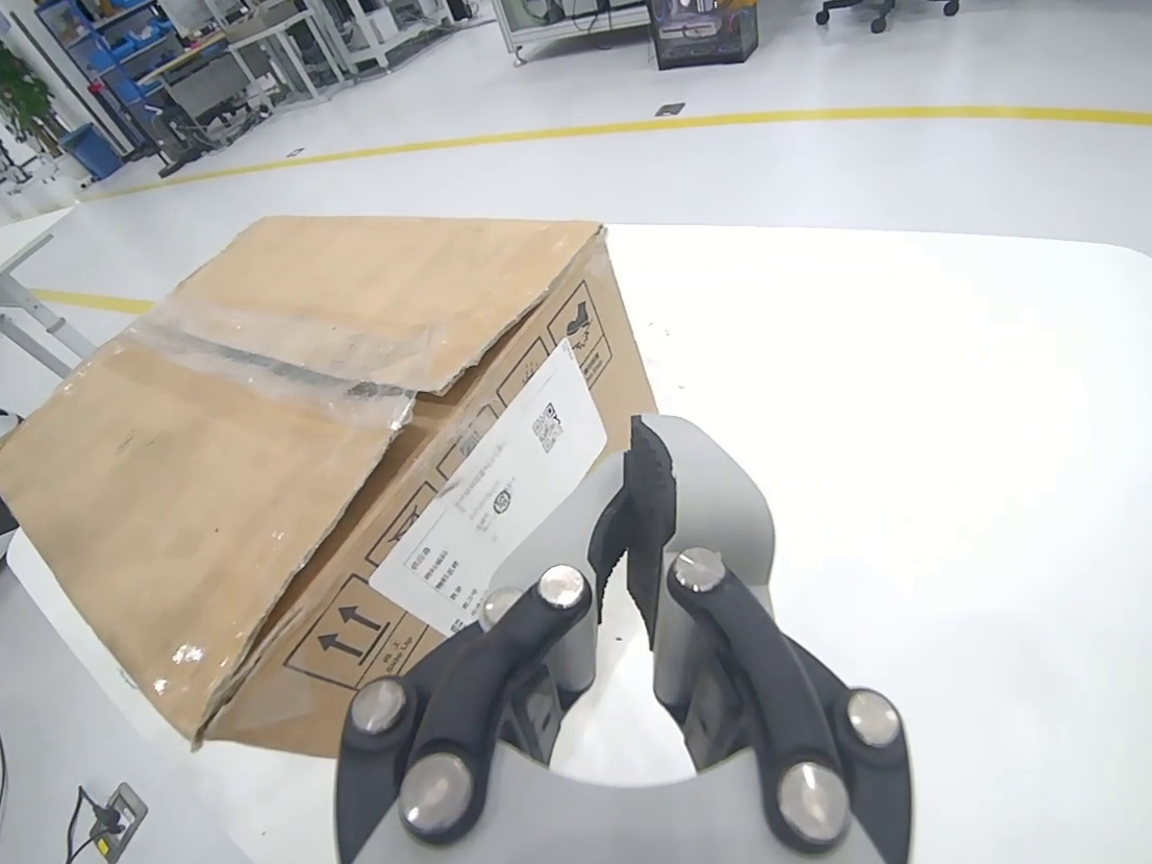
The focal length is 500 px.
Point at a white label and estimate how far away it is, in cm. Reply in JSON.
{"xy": [536, 452], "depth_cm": 22.8}
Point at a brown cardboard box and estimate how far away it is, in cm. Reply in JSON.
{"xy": [218, 487], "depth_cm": 18.9}
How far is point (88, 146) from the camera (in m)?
3.99
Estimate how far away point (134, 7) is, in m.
3.51
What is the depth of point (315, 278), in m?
0.27
